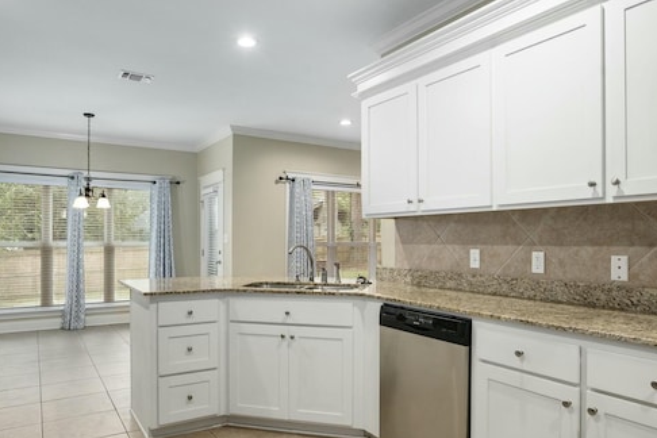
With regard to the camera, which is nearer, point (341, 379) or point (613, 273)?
point (613, 273)

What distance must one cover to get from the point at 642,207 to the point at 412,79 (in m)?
1.41

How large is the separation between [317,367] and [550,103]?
1862 mm

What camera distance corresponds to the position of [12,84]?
4283 mm

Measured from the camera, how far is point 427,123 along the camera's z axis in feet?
9.15

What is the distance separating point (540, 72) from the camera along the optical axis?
88.3 inches

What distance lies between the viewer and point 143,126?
19.2ft

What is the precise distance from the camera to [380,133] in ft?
10.2

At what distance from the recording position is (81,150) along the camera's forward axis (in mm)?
6305

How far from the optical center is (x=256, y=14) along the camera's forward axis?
3.06m

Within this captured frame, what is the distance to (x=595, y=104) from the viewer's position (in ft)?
6.65

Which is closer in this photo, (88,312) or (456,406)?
(456,406)

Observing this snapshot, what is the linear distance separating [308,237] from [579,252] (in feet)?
13.7

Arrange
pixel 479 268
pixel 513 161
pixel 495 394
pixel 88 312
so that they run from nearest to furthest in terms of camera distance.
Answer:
pixel 495 394 < pixel 513 161 < pixel 479 268 < pixel 88 312

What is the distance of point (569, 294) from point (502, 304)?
1.18 ft

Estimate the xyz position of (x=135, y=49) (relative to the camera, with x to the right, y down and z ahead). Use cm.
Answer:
(-144, -126, 356)

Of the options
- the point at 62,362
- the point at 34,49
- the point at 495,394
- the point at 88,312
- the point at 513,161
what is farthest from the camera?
the point at 88,312

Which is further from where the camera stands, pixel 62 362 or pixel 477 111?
pixel 62 362

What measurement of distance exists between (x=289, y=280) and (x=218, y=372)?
0.92 m

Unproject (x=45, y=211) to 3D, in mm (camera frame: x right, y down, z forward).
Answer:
(-3748, -93, 6183)

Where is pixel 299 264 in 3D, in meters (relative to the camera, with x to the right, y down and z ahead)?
(-0.39, 0.60, 6.19)

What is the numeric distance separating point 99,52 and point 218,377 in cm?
257

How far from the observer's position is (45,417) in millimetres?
3110
